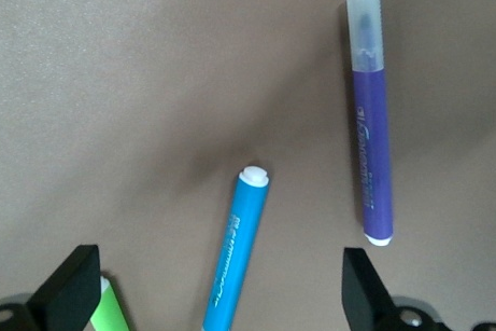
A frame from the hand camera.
If this photo were flipped vertically, which side of the blue marker at column 232, row 260 would the purple marker at column 373, row 136 appear on, left or right? Format: JSON
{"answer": "right"}
To grab the blue marker at column 232, row 260 from the side while staying clear of the purple marker at column 373, row 136, approach from its left or right side, camera's view? Format: JSON
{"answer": "left"}
